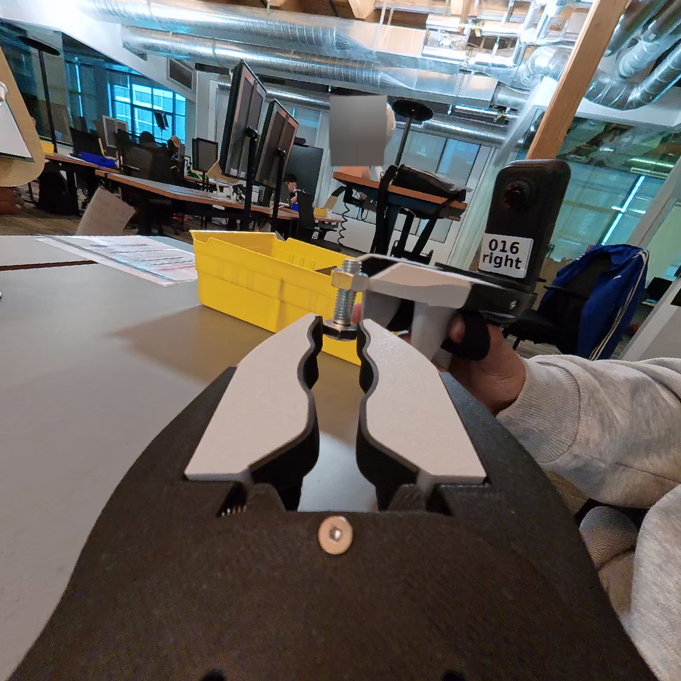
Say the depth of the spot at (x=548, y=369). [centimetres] 22.3 centimetres.
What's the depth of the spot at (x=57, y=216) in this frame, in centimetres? 350.9 centimetres.
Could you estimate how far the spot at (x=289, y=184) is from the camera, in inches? 150.2 inches.
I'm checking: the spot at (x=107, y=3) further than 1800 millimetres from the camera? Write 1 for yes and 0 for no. 1
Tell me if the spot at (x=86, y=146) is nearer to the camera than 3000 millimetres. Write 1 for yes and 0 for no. 0
